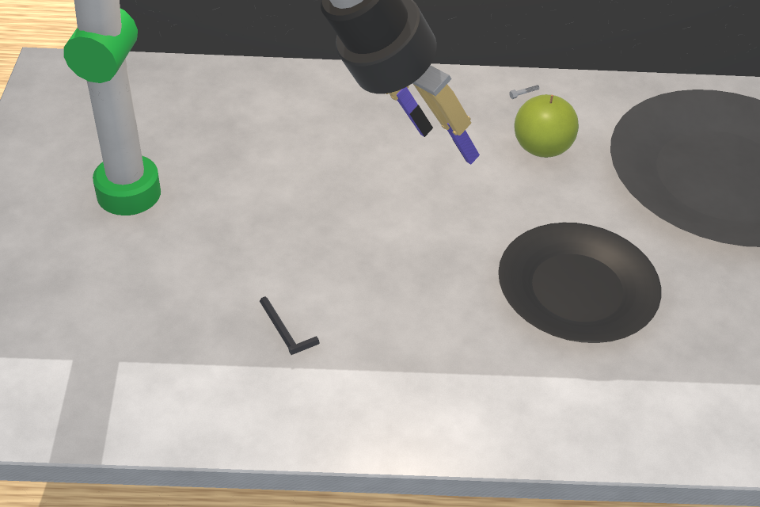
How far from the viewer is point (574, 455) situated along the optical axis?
0.94 meters

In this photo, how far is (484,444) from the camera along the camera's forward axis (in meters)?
0.94

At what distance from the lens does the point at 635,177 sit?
3.860 feet

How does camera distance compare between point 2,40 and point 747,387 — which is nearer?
point 747,387

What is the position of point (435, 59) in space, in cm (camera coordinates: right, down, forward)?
(9.0, -31.1, 170.6)

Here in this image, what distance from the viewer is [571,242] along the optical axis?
1110 millimetres

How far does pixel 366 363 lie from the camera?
1002 mm

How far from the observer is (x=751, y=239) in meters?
1.11

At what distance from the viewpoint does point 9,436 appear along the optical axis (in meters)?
0.93

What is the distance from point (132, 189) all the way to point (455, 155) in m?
0.36

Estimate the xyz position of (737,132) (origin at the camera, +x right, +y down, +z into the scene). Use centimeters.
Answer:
(42.2, -14.3, 125.3)

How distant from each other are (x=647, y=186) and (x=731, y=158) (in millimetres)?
124

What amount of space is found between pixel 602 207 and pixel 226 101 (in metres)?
0.46

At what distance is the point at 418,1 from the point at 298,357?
0.80 meters

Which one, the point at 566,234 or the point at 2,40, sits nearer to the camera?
the point at 566,234

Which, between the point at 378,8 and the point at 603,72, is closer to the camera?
the point at 378,8

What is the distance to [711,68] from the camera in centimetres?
170.9
